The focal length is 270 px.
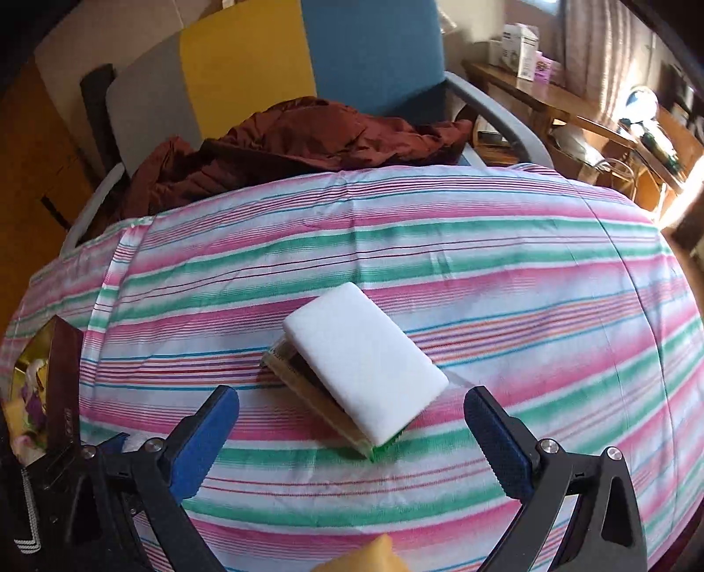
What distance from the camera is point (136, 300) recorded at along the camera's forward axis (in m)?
0.238

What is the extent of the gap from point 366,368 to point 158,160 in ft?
1.821

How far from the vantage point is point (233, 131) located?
1.175 ft

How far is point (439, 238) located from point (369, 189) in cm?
9.8

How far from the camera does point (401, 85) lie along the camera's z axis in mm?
555

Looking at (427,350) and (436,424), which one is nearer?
(436,424)

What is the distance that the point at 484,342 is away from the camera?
18.4cm

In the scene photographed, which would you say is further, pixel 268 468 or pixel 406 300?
pixel 406 300

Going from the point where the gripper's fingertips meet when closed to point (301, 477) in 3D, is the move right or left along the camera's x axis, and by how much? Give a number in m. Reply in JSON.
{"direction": "left", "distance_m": 0.034}

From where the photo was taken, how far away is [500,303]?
19.7 centimetres

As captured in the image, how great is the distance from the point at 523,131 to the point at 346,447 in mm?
586

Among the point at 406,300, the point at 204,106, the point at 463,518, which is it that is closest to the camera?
the point at 463,518

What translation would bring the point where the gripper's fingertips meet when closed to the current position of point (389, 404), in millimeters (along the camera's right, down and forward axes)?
(20, 15, 9)

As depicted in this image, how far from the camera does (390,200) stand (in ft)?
0.858

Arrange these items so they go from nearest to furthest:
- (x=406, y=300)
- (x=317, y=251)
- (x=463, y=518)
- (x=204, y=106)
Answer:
(x=463, y=518) < (x=406, y=300) < (x=317, y=251) < (x=204, y=106)

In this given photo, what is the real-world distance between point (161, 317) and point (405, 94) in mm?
784

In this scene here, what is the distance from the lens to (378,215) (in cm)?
25.2

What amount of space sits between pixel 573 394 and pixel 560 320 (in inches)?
2.52

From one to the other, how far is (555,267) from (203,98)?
91.6 centimetres

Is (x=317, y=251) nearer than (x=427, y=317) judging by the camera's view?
No

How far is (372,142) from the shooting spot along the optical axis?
0.350 meters

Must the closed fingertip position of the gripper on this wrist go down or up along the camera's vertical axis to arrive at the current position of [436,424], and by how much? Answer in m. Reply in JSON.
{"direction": "down", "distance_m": 0.040}

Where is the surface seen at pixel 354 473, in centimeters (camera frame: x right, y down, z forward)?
(0.3, 10.7, 15.2)

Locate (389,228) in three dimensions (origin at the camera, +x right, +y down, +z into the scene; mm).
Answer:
(36, -74, 244)

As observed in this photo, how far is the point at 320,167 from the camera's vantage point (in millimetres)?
322

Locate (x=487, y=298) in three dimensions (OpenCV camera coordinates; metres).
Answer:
(0.111, -0.008, 0.200)

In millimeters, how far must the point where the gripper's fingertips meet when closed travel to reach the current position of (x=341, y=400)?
19
